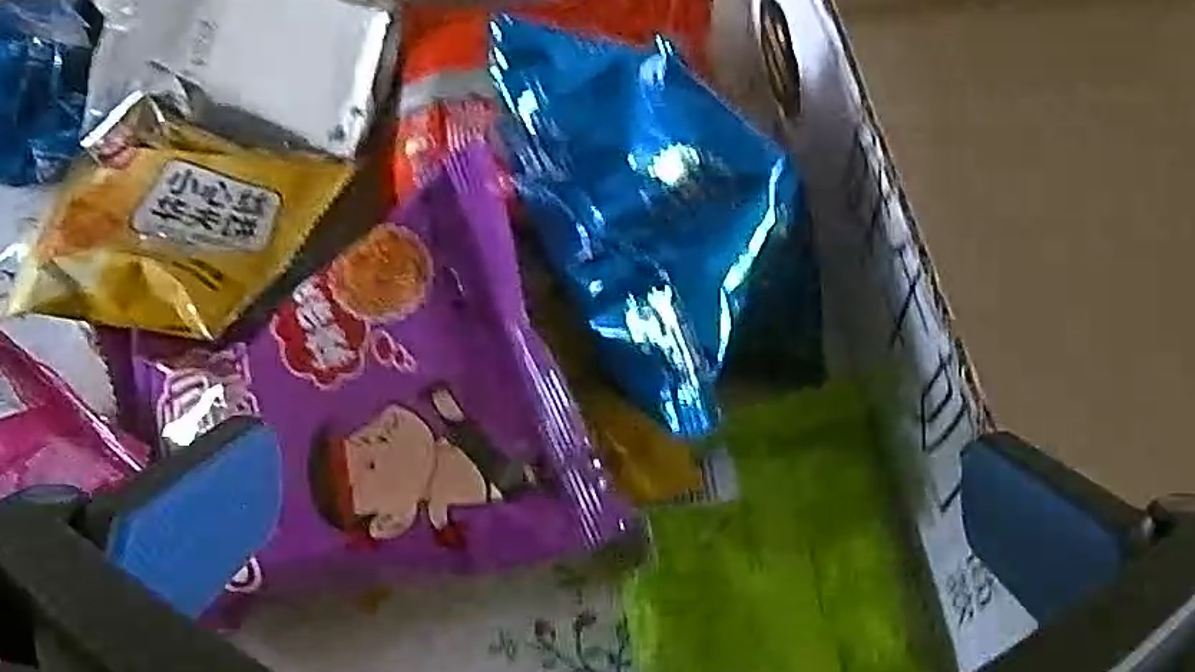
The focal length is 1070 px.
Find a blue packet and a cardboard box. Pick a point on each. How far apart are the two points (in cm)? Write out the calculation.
Blue packet: at (665, 212), depth: about 20.9 cm
Cardboard box: at (1158, 199), depth: about 28.6 cm
Difference in the image plane: about 14.9 cm
Depth difference = 28.6 - 20.9 = 7.7 cm
Distance = sqrt(difference in the image plane^2 + depth difference^2) = sqrt(14.9^2 + 7.7^2) = 16.8 cm
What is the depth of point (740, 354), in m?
0.247
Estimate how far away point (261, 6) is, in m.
0.271
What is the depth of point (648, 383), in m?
0.200
